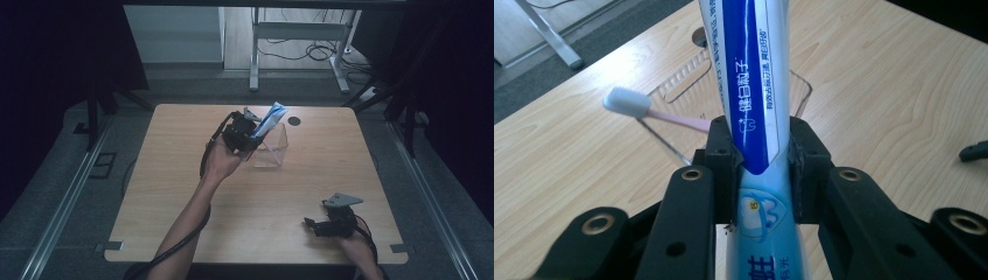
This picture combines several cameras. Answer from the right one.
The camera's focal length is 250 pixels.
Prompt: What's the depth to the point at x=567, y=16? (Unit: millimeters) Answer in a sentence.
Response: The distance from the camera to the point at x=567, y=16 is 1373 mm.

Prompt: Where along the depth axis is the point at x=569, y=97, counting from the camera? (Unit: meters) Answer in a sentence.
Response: The point at x=569, y=97 lies at roughly 0.338 m from the camera.

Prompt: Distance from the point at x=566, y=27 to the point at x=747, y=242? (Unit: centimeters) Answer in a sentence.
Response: The direct distance between the point at x=747, y=242 and the point at x=566, y=27 works out to 167.8 cm.

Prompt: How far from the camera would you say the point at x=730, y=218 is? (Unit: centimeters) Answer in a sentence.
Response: From the viewpoint of this photo, the point at x=730, y=218 is 8.4 cm away.

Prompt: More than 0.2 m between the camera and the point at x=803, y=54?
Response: Yep

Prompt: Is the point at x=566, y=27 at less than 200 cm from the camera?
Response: Yep

